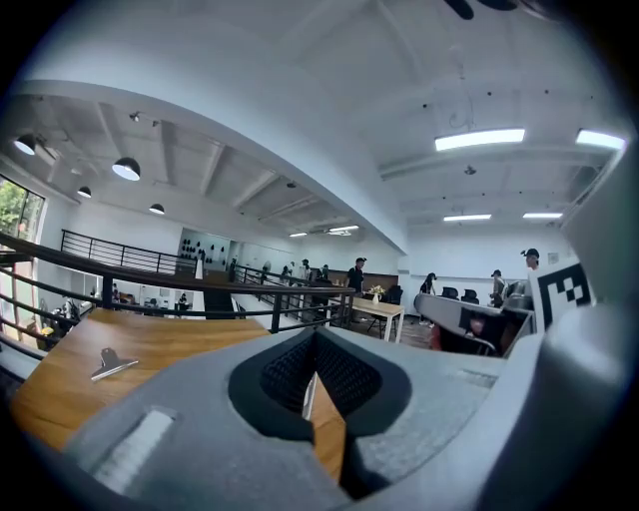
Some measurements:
[request] Depth of the spot at pixel (x=420, y=145) from the viewer?
[reply] 2.2 meters
[request] What distance is the spot at pixel (x=281, y=166) from the camera at?
[reply] 1.4 meters
[request] What is the true 3D distance from the spot at pixel (x=281, y=166) to the spot at pixel (x=381, y=210)?
[reply] 2.5 meters
[request] Which of the spot at pixel (x=212, y=194) and the spot at pixel (x=403, y=192) is at the greater distance from the camera?
[reply] The spot at pixel (x=212, y=194)
[request] checking depth order, the spot at pixel (x=298, y=128) or the spot at pixel (x=381, y=210) nearer the camera?
[reply] The spot at pixel (x=298, y=128)
